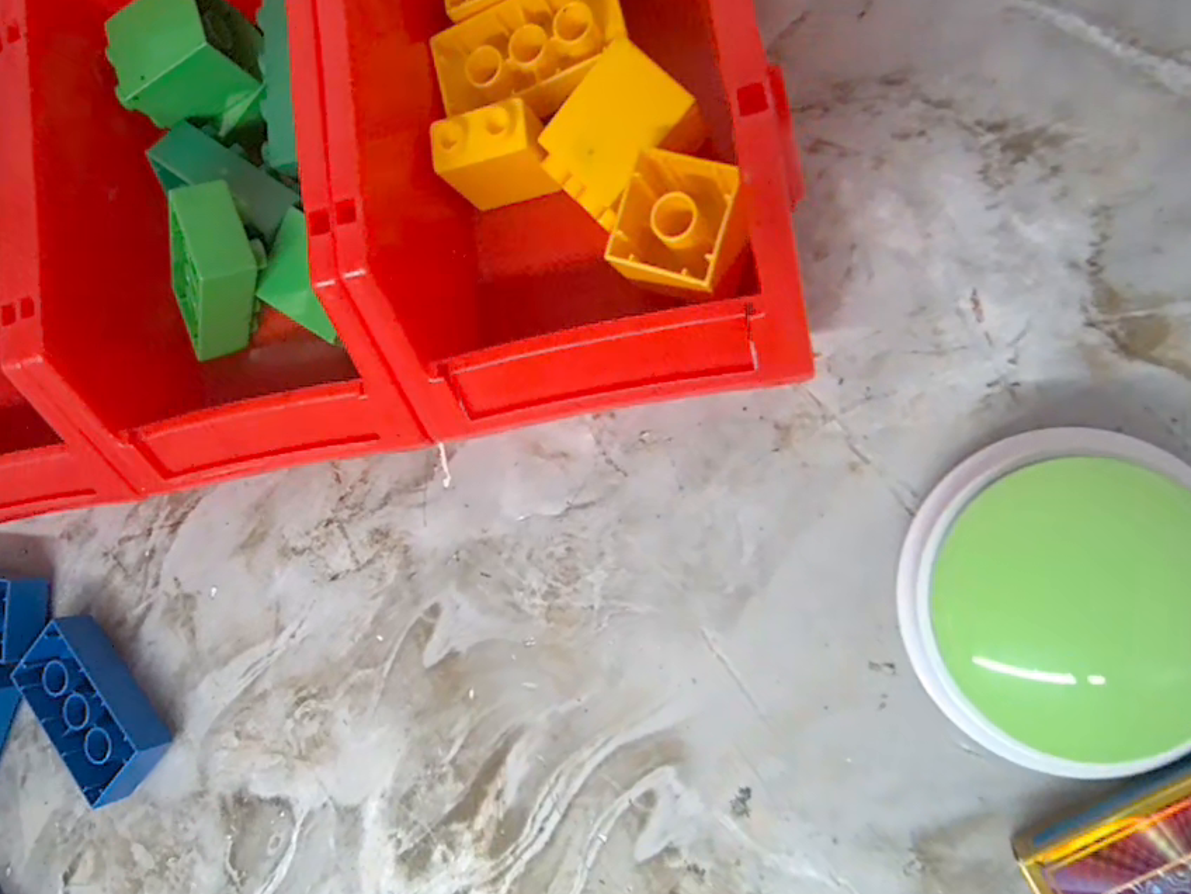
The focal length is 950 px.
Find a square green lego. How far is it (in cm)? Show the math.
Location: (180, 47)
Endpoints: (141, 113), (224, 0)
Span in the image = sqrt((224 - 141)^2 + (113 - 0)^2) = 140 px
Real span ≈ 4.8 cm
Distance from the camera = focal length * real span / span in the image = 950 * 4.8 / 140 = 32.6 cm
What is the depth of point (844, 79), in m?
0.292
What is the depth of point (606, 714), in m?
0.309
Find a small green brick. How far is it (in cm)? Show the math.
Location: (208, 245)
Endpoints: (206, 183), (223, 355)
Span in the image = sqrt((223 - 206)^2 + (355 - 183)^2) = 173 px
Real span ≈ 6.1 cm
Distance from the camera = focal length * real span / span in the image = 950 * 6.1 / 173 = 33.5 cm
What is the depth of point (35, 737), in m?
0.401
